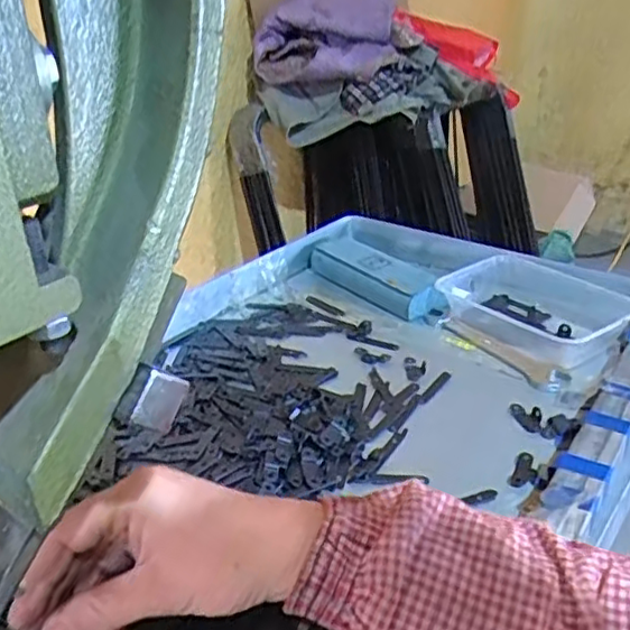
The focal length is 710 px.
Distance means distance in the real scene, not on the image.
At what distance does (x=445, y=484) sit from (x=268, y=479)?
4.75 inches

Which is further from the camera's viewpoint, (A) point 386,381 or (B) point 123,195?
(A) point 386,381

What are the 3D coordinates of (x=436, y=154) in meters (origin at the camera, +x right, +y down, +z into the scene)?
(0.265, -0.350, 1.530)

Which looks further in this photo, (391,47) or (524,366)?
(391,47)

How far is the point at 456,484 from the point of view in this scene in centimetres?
47.7

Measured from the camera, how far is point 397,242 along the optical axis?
2.674ft

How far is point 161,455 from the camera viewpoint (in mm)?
487

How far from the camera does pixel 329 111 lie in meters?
1.493

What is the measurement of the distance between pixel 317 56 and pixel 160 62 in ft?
4.324

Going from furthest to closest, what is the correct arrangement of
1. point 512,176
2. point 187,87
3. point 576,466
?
point 512,176
point 576,466
point 187,87

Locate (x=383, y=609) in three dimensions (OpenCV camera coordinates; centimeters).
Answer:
(2.9, 12.5, 30.2)

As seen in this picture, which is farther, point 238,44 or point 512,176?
point 512,176

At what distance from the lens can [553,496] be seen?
42.9cm

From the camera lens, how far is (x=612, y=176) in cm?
252.6

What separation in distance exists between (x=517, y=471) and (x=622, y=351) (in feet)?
0.593

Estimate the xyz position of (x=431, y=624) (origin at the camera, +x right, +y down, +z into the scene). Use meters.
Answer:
(0.050, 0.133, 0.306)

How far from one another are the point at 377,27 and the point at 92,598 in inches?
51.97

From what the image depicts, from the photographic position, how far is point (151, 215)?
0.230 metres

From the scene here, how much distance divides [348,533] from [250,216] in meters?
1.378

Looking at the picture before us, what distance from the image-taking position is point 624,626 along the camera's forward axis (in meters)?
0.300

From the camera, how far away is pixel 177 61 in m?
0.230

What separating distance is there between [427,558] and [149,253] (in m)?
0.186

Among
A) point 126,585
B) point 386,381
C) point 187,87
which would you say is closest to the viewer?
point 187,87
